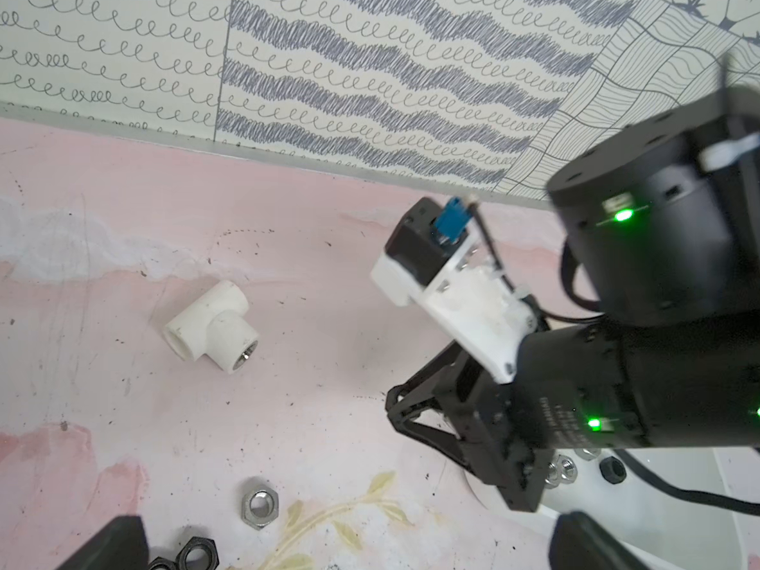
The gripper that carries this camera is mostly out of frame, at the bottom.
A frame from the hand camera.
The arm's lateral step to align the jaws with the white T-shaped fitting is 4.2 inches left.
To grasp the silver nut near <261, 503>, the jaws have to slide left.
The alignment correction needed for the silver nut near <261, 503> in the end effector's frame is 2.4 inches left and 6.7 inches down.
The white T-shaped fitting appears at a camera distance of 12.9 inches.
